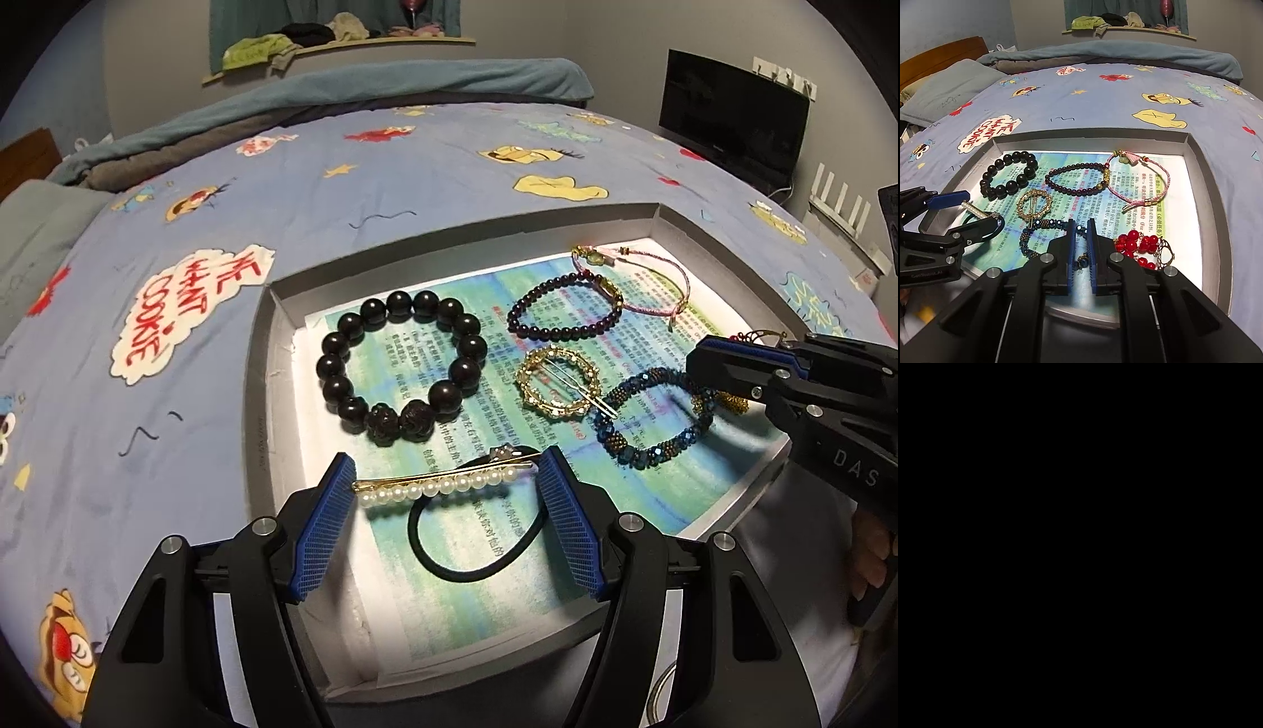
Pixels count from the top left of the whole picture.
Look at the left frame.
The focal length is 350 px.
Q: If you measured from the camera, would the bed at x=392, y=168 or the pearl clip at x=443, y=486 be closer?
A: pearl clip
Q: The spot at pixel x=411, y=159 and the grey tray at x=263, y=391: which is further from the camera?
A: spot at pixel x=411, y=159
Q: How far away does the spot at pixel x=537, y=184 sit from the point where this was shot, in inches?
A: 12.5
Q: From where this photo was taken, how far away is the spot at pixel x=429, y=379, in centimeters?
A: 15.9
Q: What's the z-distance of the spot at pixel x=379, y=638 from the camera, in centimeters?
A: 8.8
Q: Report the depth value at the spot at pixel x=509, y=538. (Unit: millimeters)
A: 112
